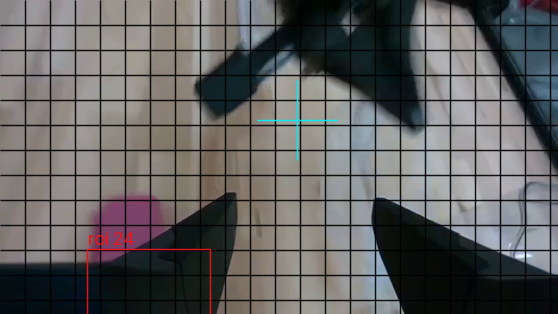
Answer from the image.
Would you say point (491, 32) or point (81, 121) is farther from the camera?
point (491, 32)
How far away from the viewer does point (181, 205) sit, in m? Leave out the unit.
0.241
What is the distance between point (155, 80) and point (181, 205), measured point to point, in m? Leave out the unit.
0.131
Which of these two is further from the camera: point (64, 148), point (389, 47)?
point (64, 148)
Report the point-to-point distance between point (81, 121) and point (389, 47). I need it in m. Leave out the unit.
0.251
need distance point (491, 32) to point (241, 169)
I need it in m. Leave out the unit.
0.573
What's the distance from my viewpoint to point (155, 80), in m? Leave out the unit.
0.282
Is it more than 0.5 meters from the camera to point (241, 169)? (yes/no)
no
